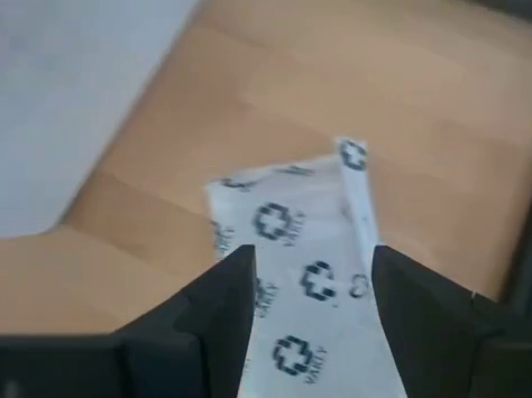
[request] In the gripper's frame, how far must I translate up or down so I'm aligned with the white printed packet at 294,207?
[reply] down 30 millimeters
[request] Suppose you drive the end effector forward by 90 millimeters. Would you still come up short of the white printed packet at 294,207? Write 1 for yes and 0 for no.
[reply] 1
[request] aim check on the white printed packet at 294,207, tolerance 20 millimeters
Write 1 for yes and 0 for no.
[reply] 0
